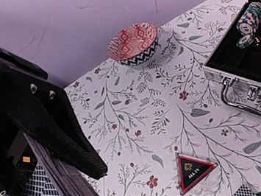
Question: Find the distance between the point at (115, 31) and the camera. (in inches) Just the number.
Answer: 25.6

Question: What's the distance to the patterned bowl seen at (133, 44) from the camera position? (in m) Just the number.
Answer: 0.567

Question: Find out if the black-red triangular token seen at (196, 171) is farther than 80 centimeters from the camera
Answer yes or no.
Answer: No

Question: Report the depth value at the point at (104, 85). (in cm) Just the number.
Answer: 56.0

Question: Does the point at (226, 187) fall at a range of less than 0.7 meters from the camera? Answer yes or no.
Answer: Yes

